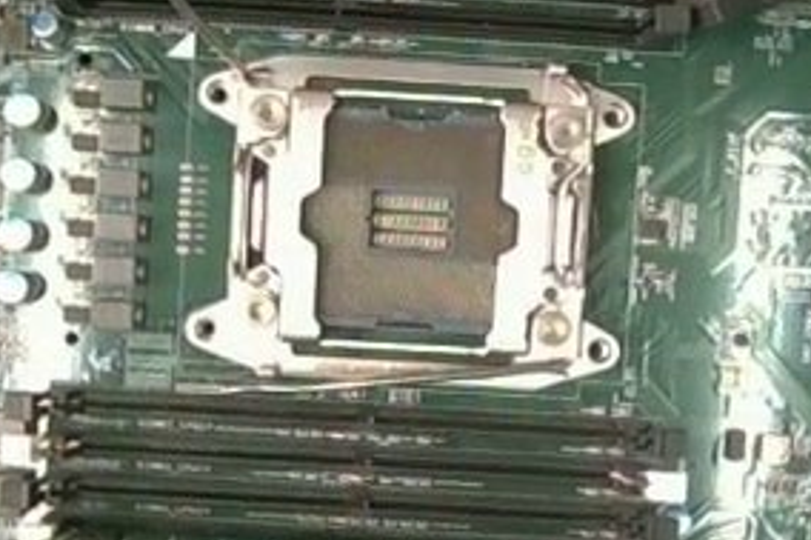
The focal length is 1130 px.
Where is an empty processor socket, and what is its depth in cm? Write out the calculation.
Pixel: (404, 207)
Endpoints: (234, 213), (591, 229)
Size in the image = sqrt((591 - 234)**2 + (229 - 213)**2) = 357 px
Real size ~ 8.4 cm
Distance from the camera = focal length * real size / size in the image = 1130 * 8.4 / 357 = 26.6 cm
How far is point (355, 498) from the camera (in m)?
0.269
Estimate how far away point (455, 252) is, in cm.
26.7
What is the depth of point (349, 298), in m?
0.268
